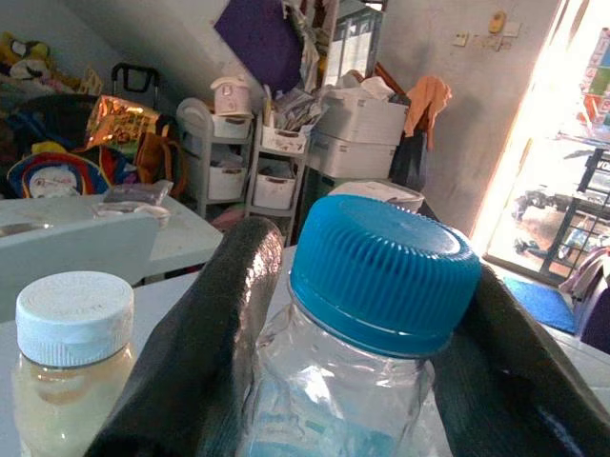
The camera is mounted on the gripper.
Any idea how wide the blue cap at (384, 276) is? 3.1cm
